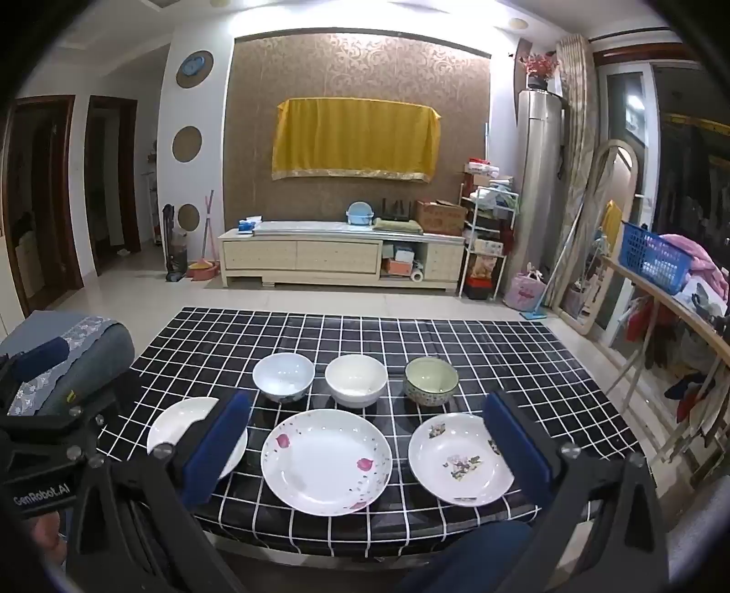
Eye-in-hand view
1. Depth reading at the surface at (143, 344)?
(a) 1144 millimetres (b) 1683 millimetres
(a) 1144 millimetres
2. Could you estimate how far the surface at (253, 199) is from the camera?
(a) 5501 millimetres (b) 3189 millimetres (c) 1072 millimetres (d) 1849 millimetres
(d) 1849 millimetres
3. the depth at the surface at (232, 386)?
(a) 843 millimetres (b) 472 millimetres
(b) 472 millimetres
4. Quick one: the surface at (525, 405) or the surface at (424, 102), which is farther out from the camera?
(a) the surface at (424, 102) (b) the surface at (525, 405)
(a) the surface at (424, 102)
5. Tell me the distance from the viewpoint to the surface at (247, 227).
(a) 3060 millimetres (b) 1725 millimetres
(b) 1725 millimetres
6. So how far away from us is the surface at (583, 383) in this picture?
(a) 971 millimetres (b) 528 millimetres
(b) 528 millimetres
